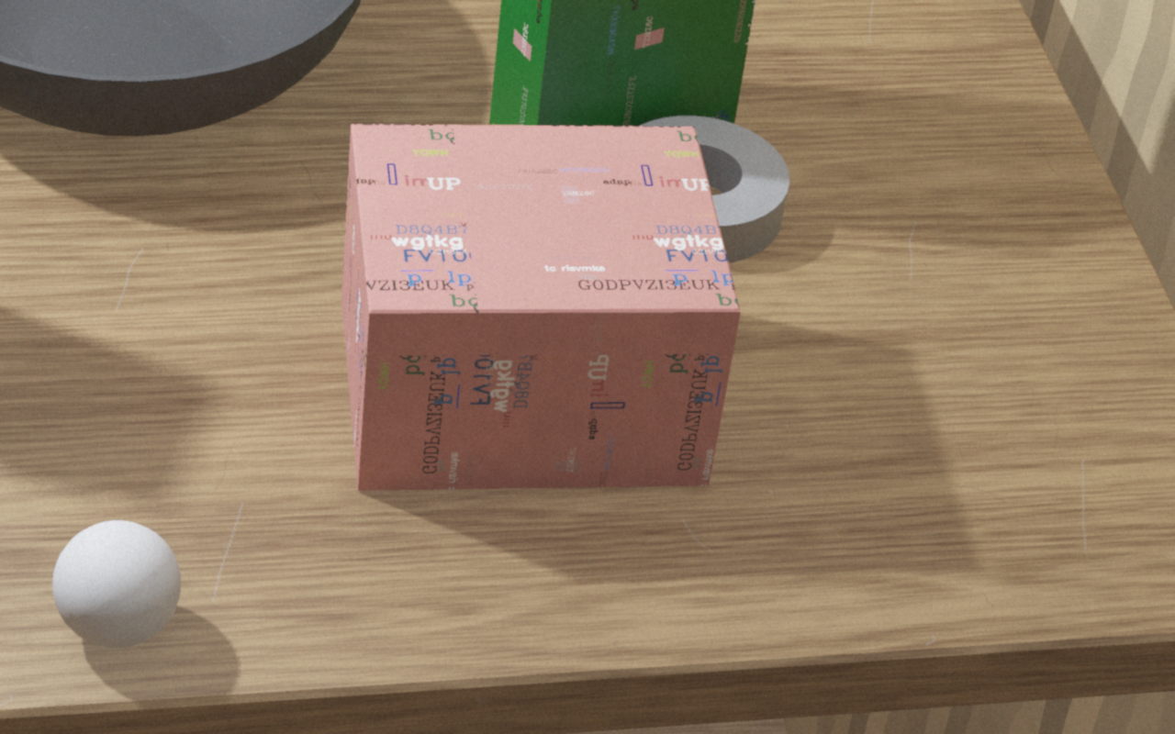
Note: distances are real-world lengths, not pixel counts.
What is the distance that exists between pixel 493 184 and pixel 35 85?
7.29 inches

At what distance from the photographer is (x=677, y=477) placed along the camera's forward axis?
0.940 metres

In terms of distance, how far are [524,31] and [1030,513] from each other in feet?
0.863

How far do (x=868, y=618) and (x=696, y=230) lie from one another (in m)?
0.142

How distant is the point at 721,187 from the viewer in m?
1.069

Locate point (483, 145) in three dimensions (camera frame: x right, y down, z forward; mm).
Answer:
(-36, -77, 943)

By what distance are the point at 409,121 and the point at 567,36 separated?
9.3 centimetres

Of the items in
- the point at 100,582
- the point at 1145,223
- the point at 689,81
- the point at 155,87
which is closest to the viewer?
the point at 100,582

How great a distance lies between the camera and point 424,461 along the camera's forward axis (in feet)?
3.018

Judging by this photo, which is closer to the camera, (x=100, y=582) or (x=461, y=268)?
(x=100, y=582)

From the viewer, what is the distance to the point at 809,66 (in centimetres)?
114.0

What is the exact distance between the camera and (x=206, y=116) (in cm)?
101.8

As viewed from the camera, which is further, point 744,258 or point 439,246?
point 744,258

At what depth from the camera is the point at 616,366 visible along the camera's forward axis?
901 mm

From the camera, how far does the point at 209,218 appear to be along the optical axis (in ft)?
3.366

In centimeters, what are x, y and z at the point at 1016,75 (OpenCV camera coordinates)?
(18.1, -12.3, 115.0)

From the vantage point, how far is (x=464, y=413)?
2.976 ft
